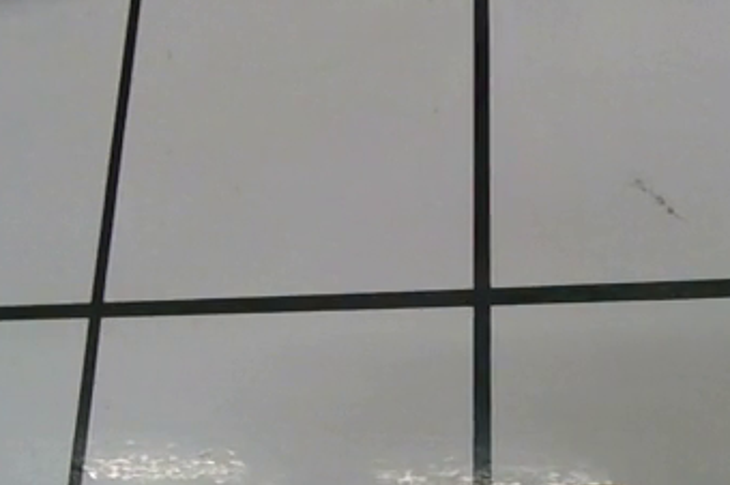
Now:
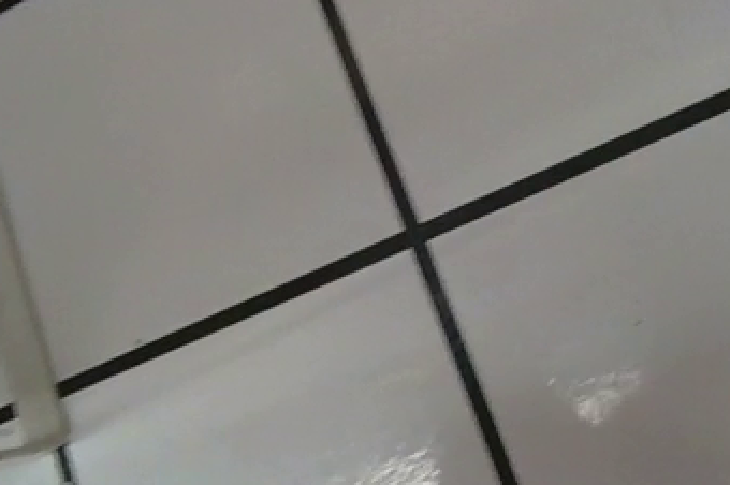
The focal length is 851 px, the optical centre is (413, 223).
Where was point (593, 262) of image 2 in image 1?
out of view
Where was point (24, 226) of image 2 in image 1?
out of view
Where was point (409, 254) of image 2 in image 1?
out of view
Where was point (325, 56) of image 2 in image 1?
out of view
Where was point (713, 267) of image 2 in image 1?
out of view
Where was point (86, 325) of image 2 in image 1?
out of view
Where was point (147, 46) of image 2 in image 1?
out of view
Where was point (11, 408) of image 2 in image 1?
out of view
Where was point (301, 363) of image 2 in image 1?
out of view
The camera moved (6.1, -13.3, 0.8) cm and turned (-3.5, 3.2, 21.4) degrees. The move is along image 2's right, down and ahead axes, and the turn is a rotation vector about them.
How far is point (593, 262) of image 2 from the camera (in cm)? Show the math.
Match in image 1: out of view, so can't triangulate
Depth ≈ 16.9 cm
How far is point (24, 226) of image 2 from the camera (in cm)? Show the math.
Match in image 1: out of view, so can't triangulate
Depth ≈ 21.0 cm
